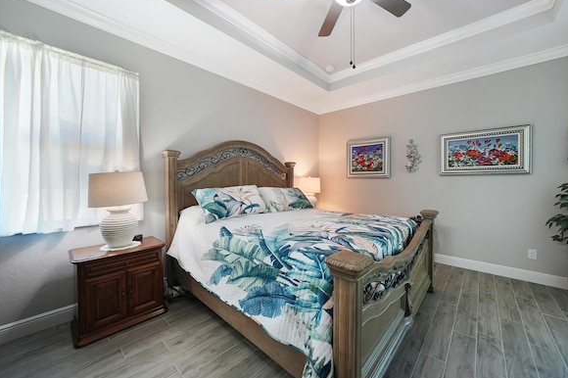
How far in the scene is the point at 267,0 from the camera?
7.14 ft

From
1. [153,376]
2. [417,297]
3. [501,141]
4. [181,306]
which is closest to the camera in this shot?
[153,376]

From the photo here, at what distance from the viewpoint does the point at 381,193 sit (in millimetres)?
3781

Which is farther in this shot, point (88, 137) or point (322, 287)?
point (88, 137)

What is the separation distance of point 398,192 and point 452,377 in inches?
104

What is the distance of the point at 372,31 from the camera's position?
8.37ft

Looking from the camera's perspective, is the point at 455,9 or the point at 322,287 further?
the point at 455,9

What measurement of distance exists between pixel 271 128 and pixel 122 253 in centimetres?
264

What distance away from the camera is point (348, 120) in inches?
165

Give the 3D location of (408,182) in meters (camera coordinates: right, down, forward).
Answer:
(2.01, -0.10, 3.49)

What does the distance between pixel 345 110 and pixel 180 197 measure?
10.7 feet

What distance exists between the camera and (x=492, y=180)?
2.79m

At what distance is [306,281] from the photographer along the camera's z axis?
1.17 m

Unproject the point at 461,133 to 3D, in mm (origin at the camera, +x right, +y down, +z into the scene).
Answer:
(2467, -765, 2972)

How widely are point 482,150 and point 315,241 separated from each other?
2912 millimetres

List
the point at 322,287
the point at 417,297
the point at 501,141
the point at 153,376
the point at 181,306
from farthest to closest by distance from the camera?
the point at 501,141
the point at 181,306
the point at 417,297
the point at 153,376
the point at 322,287

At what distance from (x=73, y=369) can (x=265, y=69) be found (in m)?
3.35

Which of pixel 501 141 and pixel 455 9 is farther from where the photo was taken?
pixel 501 141

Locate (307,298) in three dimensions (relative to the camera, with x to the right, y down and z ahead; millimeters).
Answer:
(128, 549, 1140)

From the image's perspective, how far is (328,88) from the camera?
3.70 metres

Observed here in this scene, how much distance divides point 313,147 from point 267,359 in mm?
3676

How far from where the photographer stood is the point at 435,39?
2.62 meters

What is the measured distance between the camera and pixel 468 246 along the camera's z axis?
2.96 meters
